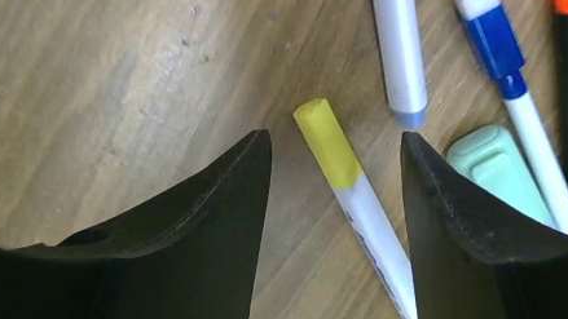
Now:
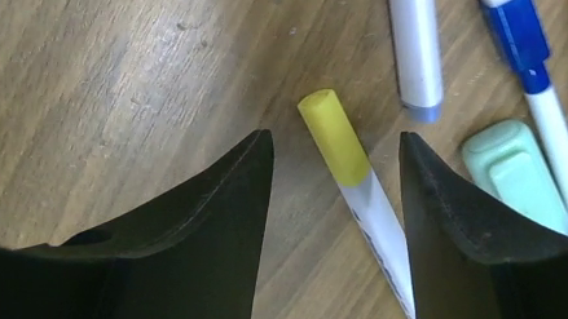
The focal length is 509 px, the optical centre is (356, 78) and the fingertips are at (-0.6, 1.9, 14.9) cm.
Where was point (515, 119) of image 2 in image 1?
[496, 124]
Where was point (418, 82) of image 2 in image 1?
[403, 89]
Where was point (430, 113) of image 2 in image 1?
[415, 118]
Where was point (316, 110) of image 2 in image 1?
[310, 117]
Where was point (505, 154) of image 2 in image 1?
[486, 155]
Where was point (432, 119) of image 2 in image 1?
[418, 124]
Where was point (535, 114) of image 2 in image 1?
[513, 118]
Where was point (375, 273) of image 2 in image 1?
[370, 274]
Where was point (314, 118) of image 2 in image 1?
[309, 125]
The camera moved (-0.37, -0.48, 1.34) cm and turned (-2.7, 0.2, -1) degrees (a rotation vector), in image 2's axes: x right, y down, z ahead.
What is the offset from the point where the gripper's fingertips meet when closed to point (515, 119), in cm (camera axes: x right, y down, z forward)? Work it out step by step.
In image 1: (496, 124)
Lens distortion: small
Corrected for the turn = (496, 124) rotated by (2.7, -0.2, 1) degrees = (493, 102)
Disparity in x = 493 - 515 = -22 px
Pixels from centre = 493 - 356 = 137 px
Depth = (focal length * move right - pixels from centre * move ahead) / disparity = (509 * (-0.37) - 137 * 1.34) / (-22) = (-188.33 - 183.58) / (-22) = -371.91 / (-22) = 16.9 cm
Right of the camera = (x - centre x) * depth / focal length = (515 - 356) * 16.9 / 509 = 5.3 cm
Down from the camera = (y - centre y) * depth / focal length = (119 - 78) * 16.9 / 509 = 1.4 cm
Offset = (right, down, depth) - fingertips = (5.3, 1.4, 16.9) - (-0.6, 1.9, 14.9) = (5.9, -0.5, 2.0) cm
Between the fingers? no
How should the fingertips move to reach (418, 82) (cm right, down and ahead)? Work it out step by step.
In image 1: (403, 89)
Lens distortion: small
Corrected for the turn = (403, 89) rotated by (2.7, -0.2, 1) degrees = (401, 66)
Disparity in x = 401 - 418 = -17 px
Pixels from centre = 401 - 356 = 45 px
Depth = (focal length * move right - pixels from centre * move ahead) / disparity = (509 * (-0.37) - 45 * 1.34) / (-17) = (-188.33 - 60.3) / (-17) = -248.63 / (-17) = 14.6 cm
Right of the camera = (x - centre x) * depth / focal length = (418 - 356) * 14.6 / 509 = 1.8 cm
Down from the camera = (y - centre y) * depth / focal length = (82 - 78) * 14.6 / 509 = 0.1 cm
Offset = (right, down, depth) - fingertips = (1.8, 0.1, 14.6) - (-0.6, 1.9, 14.9) = (2.4, -1.8, -0.3) cm
Between the fingers? maybe
